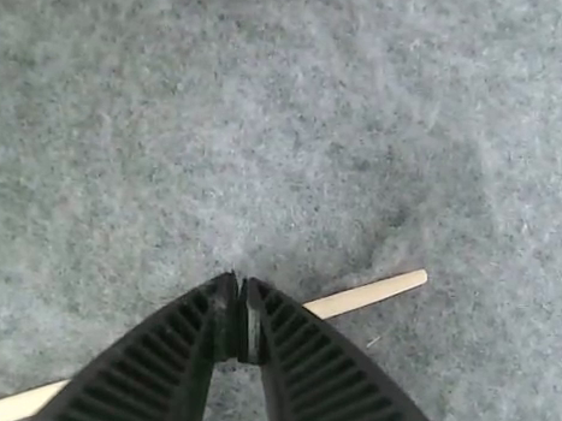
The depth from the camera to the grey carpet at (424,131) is 180 millimeters.
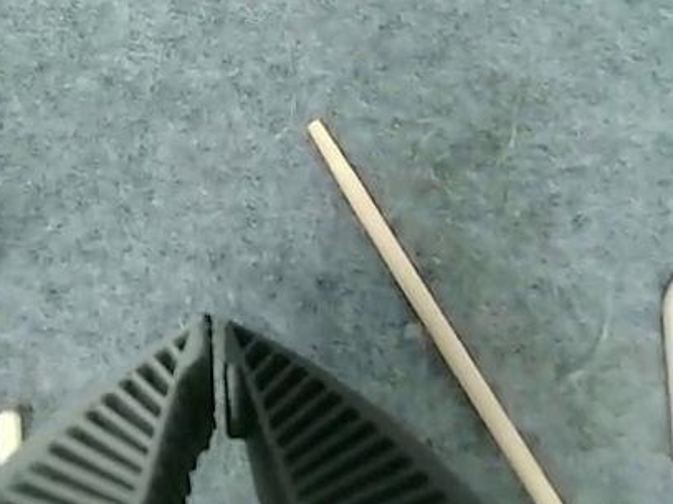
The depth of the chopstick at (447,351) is 194 millimeters.
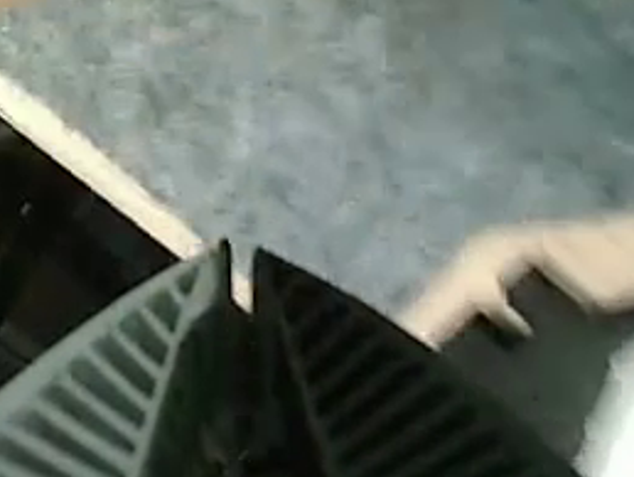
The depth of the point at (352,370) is 110 millimeters.
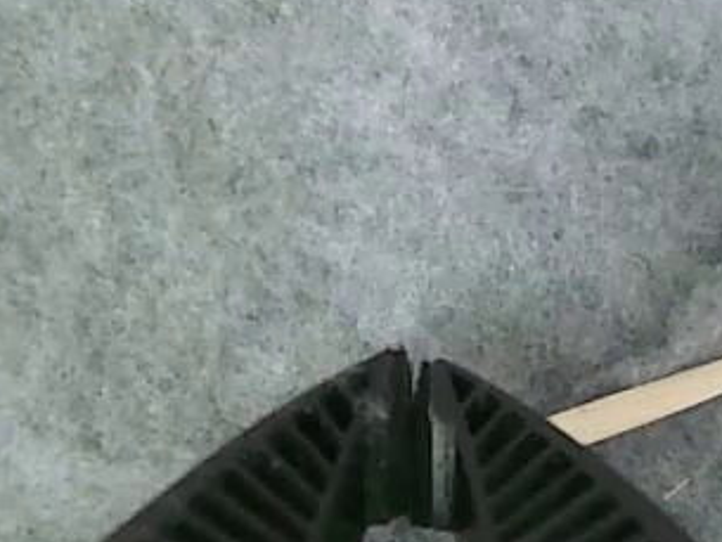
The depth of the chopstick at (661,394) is 160 millimeters.
